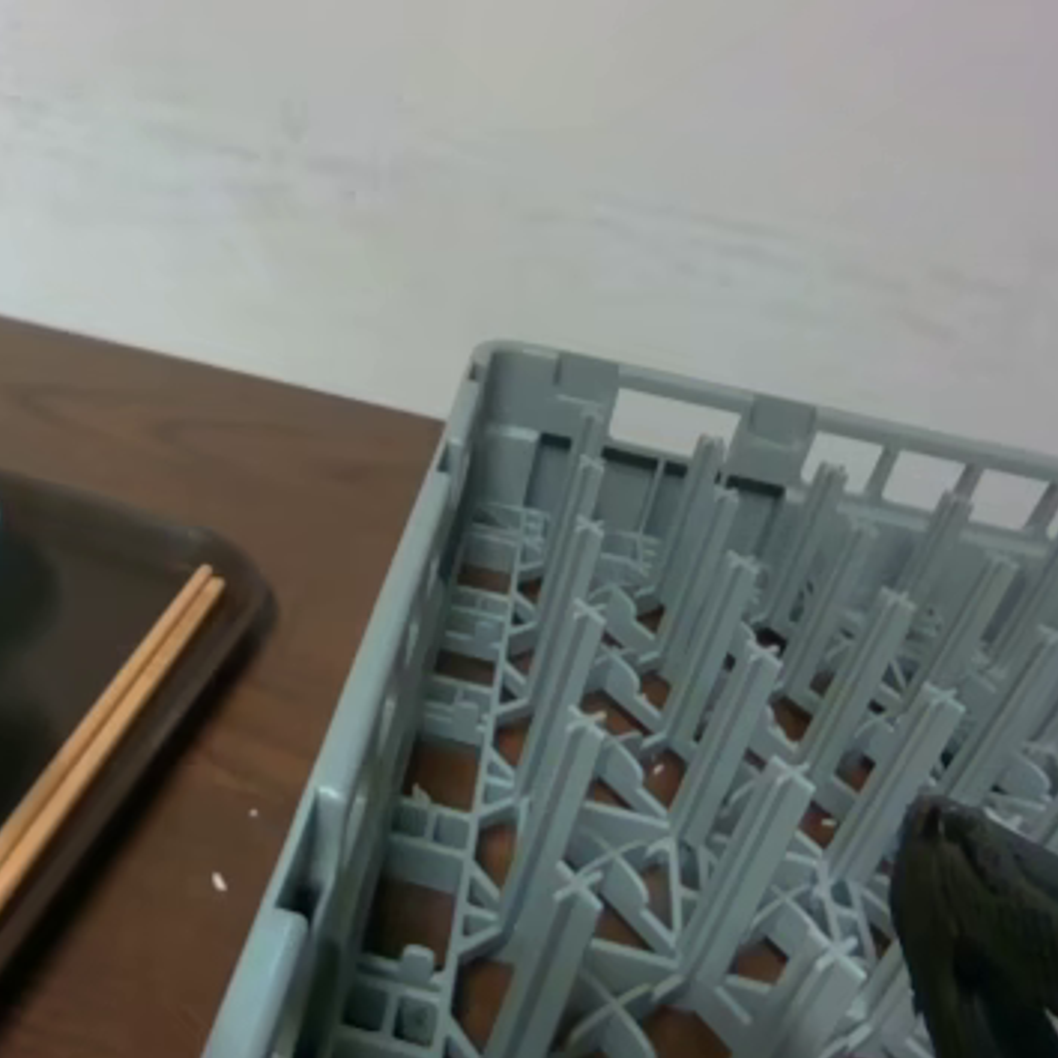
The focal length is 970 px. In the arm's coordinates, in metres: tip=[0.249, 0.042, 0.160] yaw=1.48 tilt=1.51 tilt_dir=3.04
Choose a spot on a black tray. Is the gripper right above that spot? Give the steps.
Black tray: at (94, 563)
Where the gripper would land: below the picture
Error right in the picture ≈ -0.113 m
Error up in the picture ≈ 0.294 m
Picture right, in the arm's axes = (cos(yaw), sin(yaw)) = (cos(1.48), sin(1.48)) = (0.091, 0.996)
Picture up, in the arm's axes = (-sin(yaw), cos(yaw)) = (-0.996, 0.091)
Move = error right * picture right + error up * picture up = -0.113 * (0.091, 0.996) + 0.294 * (-0.996, 0.091) = (-0.303, -0.086) m
Target = tip + move = (0.249, 0.042) + (-0.303, -0.086) = (-0.054, -0.044) m
Distance to move = sqrt((-0.303)^2 + (-0.086)^2) = 0.315 m
Lined up (within 0.02 m)? 0.315 >= 0.02, so no
